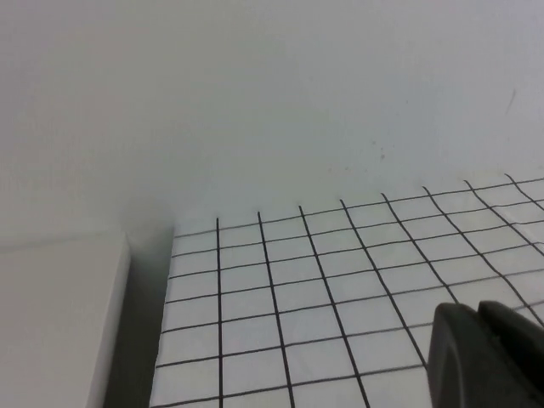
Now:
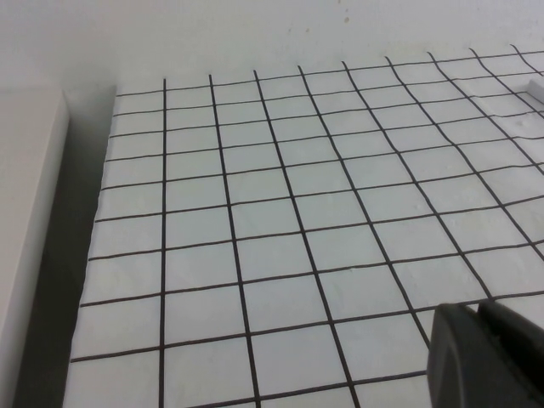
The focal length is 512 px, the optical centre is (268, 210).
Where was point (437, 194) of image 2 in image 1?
hidden
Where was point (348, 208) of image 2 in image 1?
[400, 346]
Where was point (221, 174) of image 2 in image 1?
[273, 310]
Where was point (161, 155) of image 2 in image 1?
[216, 295]
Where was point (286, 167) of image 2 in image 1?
[336, 304]
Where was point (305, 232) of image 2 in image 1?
[359, 374]
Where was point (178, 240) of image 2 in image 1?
[235, 385]
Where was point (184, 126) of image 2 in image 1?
[236, 264]
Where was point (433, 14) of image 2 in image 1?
[465, 146]
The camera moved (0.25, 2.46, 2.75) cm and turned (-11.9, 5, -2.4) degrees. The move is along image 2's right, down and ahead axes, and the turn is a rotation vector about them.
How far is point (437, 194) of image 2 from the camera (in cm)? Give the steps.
Match in image 1: hidden, so can't triangulate
Depth by eye ~ 39.7 cm
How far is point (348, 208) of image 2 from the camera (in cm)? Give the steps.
Match in image 1: (400, 346)
Lens distortion: small
Corrected for the turn = (400, 346) rotated by (11.9, -5, 2.4) degrees = (346, 239)
Parallax in y = 239 - 208 = 31 px
Pixels from centre = 239 - 210 = 29 px
Depth = (focal length * move down - pixels from centre * move ahead) / parallax = (512 * 2.46 - 29 * 2.75) / 31 = (1259.52 - 79.75) / 31 = 1179.77 / 31 = 38.1 cm
